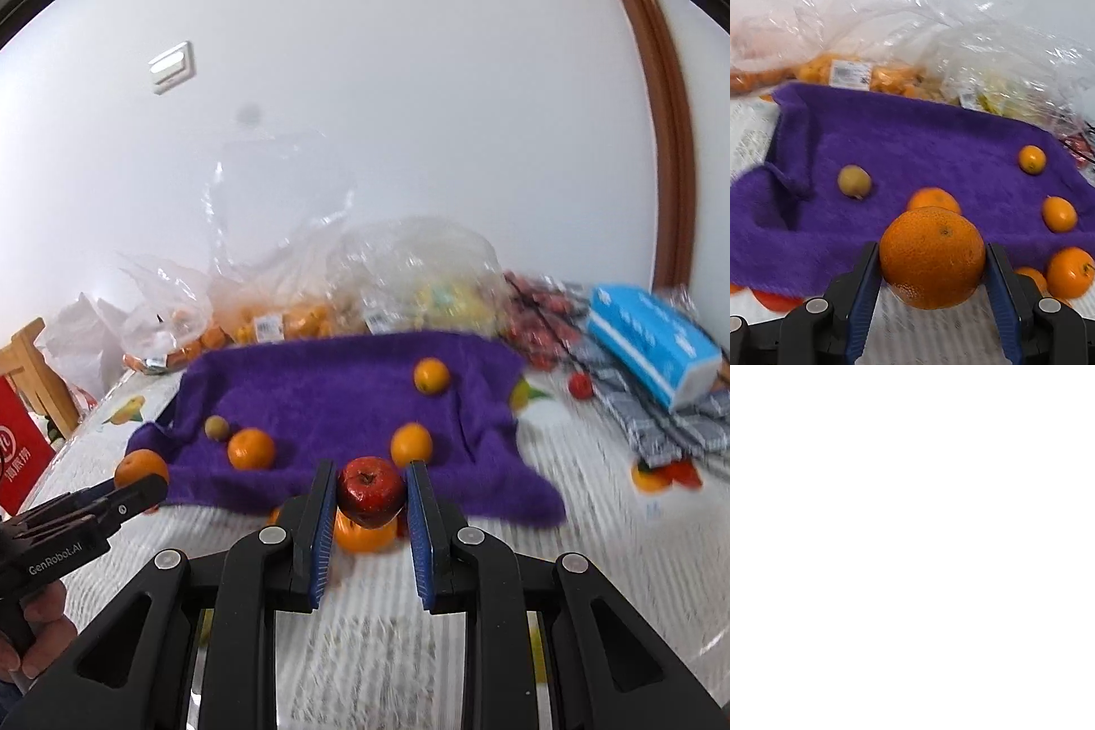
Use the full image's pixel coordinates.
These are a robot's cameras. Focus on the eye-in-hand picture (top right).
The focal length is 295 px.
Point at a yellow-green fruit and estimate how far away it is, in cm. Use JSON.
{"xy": [855, 182], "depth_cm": 22.1}
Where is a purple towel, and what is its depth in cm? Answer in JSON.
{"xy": [898, 143], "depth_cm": 31.4}
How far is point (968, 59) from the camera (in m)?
0.35
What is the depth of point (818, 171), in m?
0.24
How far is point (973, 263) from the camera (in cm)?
10.4
